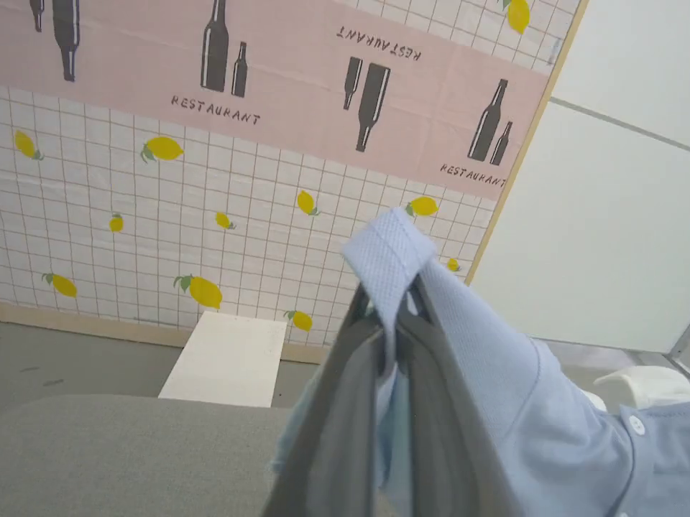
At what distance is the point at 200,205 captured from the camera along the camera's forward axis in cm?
82.3

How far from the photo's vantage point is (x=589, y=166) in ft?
3.242

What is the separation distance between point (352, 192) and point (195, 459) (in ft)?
1.944

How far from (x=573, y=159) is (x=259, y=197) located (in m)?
0.908

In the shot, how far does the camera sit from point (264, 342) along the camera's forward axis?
91.7cm

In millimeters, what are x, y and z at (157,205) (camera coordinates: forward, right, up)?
(819, -421, 121)

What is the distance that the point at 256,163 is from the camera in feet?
2.565

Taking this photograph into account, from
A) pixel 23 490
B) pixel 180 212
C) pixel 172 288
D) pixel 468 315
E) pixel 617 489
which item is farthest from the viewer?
pixel 172 288

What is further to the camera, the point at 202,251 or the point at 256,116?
the point at 202,251

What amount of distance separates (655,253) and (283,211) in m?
1.306

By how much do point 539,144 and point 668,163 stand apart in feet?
1.550

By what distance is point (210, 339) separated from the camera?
0.888 m

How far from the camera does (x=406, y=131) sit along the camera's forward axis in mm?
760

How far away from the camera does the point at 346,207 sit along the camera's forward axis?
2.751 feet

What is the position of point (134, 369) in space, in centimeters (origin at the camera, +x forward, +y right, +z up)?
(93.7, -53.6, -28.2)

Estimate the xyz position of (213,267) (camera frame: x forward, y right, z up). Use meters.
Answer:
(0.902, -0.327, -0.020)

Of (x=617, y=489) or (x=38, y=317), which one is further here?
(x=38, y=317)

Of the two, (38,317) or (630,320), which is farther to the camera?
(630,320)

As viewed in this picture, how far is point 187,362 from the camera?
81.4cm

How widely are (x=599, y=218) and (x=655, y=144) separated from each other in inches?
10.69

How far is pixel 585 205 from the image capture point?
3.435ft

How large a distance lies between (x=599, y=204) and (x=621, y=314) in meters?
0.536

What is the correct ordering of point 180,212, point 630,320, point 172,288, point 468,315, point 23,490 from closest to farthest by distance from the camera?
point 468,315 → point 23,490 → point 180,212 → point 172,288 → point 630,320
